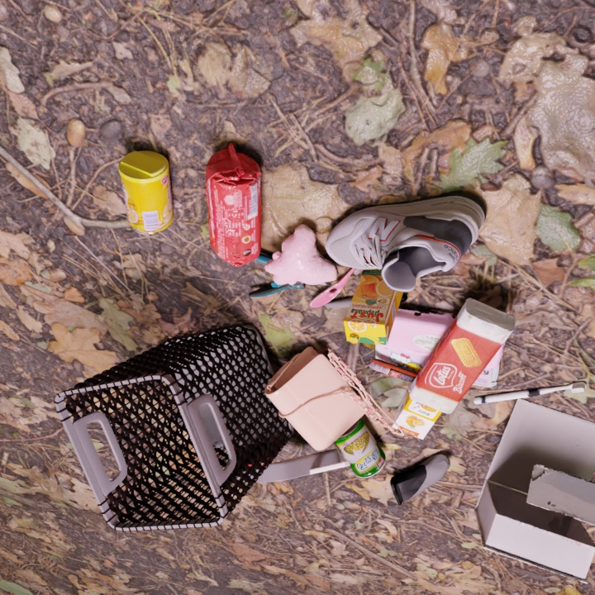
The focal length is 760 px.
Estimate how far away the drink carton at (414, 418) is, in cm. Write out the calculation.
Opposite edges: (401, 409), (431, 429)
Real size across the line of sight ≈ 6.1 cm
Size in pixels = √((431 - 401)² + (429 - 409)²) = 36 px
Distance = focal length × real size / size in pixels = 760 × 6.1 / 36 = 128.8 cm
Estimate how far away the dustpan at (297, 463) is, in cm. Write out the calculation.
Opposite edges: (257, 479), (345, 460)
Real size across the line of sight ≈ 15.5 cm
Size in pixels = √((345 - 257)² + (479 - 460)²) = 90 px
Distance = focal length × real size / size in pixels = 760 × 15.5 / 90 = 130.9 cm
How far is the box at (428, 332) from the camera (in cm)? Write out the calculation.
Opposite edges: (375, 345), (498, 376)
Real size across the line of sight ≈ 19.8 cm
Size in pixels = √((498 - 375)² + (376 - 345)²) = 127 px
Distance = focal length × real size / size in pixels = 760 × 19.8 / 127 = 118.5 cm
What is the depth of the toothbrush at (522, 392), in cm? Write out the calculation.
Opposite edges: (473, 400), (586, 386)
Real size across the line of sight ≈ 18.2 cm
Size in pixels = √((586 - 473)² + (400 - 386)²) = 114 px
Distance = focal length × real size / size in pixels = 760 × 18.2 / 114 = 121.3 cm
